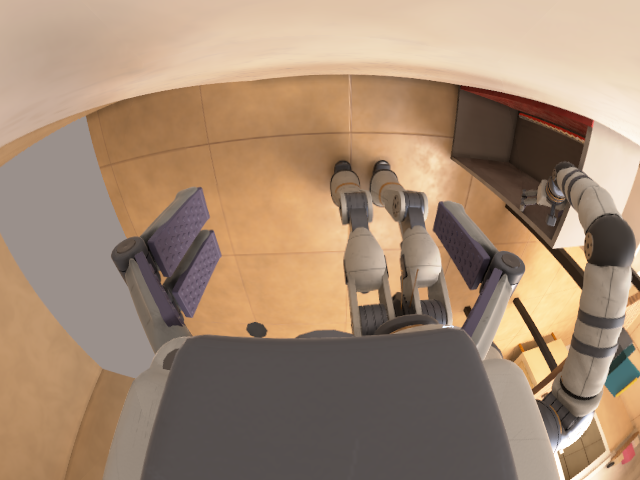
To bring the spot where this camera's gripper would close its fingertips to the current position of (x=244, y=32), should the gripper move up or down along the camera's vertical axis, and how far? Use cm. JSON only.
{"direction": "up", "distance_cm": 6.9}

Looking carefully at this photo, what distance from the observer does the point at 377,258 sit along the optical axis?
605 millimetres

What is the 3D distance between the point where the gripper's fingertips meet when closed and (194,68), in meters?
0.159

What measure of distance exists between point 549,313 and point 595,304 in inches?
104.14

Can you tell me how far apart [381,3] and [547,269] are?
2.279 metres

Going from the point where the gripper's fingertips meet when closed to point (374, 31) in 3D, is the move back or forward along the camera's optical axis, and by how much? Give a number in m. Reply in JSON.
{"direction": "back", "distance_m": 0.047}

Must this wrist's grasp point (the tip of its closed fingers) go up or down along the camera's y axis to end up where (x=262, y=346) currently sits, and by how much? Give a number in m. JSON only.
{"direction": "down", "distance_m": 0.021}

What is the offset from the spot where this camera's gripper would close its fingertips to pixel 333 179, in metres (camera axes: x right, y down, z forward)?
(0.051, -0.227, 0.876)

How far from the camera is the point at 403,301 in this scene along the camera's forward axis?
563 millimetres

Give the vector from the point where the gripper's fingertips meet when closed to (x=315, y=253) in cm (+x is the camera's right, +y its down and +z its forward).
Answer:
(-2.5, 8.0, 120.2)

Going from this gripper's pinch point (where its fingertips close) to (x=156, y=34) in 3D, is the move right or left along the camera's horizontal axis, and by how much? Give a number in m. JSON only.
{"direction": "left", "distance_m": 0.050}

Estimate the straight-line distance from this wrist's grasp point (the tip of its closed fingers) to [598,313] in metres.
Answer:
0.387

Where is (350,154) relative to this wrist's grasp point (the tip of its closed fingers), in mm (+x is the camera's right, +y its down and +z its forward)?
(125, -344, 908)

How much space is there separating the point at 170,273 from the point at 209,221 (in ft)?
4.030

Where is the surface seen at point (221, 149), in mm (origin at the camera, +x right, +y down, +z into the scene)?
(-419, -385, 1011)

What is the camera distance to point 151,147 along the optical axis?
976mm

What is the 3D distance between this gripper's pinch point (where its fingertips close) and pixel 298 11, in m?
0.095

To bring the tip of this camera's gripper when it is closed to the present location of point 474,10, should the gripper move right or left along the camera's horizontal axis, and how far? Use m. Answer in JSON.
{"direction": "right", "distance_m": 0.037}

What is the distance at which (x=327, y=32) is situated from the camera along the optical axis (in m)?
0.090

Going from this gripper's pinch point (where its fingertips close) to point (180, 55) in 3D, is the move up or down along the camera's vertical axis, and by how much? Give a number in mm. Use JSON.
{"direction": "up", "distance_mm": 79}
